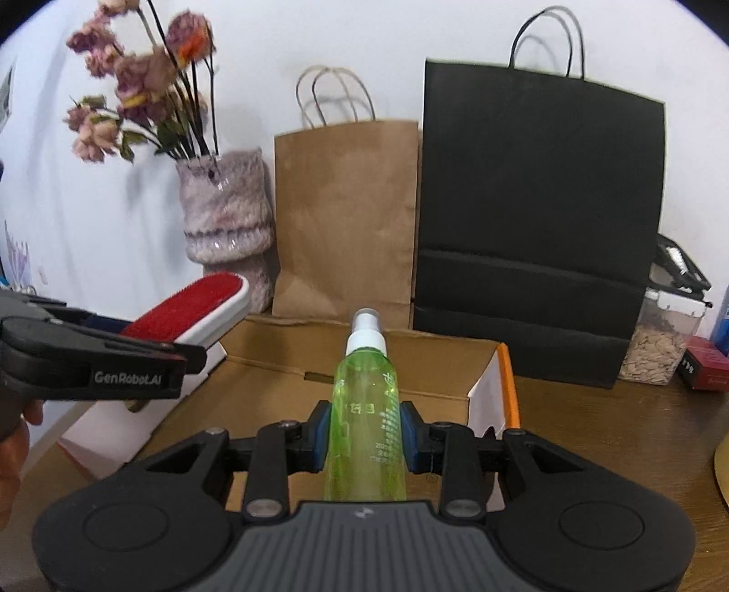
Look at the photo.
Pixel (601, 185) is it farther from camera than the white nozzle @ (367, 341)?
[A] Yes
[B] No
A
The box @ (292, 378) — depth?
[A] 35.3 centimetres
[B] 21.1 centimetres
A
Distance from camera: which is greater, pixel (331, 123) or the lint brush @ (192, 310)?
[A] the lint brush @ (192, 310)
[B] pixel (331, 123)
B
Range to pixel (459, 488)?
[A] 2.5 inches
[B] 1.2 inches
A
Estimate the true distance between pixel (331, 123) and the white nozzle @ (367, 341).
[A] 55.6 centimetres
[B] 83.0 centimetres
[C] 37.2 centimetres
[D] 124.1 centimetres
C
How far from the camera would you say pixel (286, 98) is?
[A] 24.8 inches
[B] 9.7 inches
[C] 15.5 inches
C
